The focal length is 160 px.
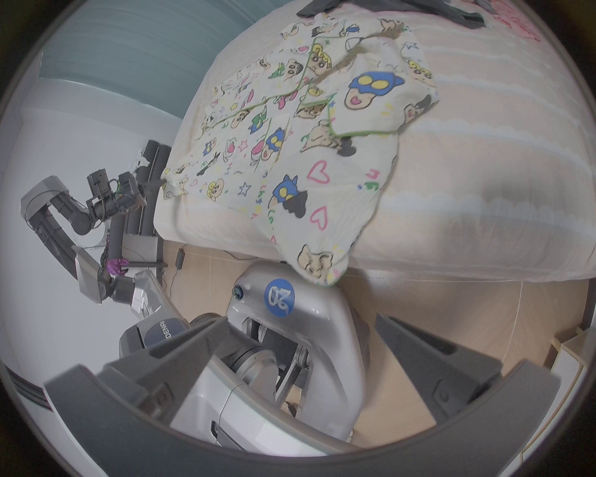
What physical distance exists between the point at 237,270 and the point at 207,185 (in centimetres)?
71.2

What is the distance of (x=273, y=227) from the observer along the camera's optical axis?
7.76 inches

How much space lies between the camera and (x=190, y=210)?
34.9 cm

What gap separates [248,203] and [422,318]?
58.0 cm

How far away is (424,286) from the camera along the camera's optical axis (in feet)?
1.34

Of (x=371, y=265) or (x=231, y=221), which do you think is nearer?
(x=371, y=265)

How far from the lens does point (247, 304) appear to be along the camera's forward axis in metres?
0.45

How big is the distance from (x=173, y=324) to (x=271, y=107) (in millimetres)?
391

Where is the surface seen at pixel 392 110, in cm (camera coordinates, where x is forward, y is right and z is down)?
(10.4, 8.2, -11.2)

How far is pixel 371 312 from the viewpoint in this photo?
18.89 inches

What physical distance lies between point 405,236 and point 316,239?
84mm

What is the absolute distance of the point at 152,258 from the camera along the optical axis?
176.3cm

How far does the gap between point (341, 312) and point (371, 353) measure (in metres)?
0.30

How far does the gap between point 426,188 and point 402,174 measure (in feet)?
0.08

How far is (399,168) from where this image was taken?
12.2cm

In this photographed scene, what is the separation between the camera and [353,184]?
5.21 inches

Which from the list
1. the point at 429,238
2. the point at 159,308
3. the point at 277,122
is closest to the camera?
the point at 429,238

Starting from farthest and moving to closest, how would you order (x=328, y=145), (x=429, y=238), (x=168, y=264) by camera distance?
(x=168, y=264), (x=328, y=145), (x=429, y=238)

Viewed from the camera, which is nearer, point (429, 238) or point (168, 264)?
point (429, 238)

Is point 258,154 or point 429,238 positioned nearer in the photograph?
point 429,238

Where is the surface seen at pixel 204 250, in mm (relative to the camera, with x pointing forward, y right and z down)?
(1156, -737, 93)

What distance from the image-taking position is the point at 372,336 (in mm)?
463

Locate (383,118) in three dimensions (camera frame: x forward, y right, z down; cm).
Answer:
(10.9, 7.4, -10.4)
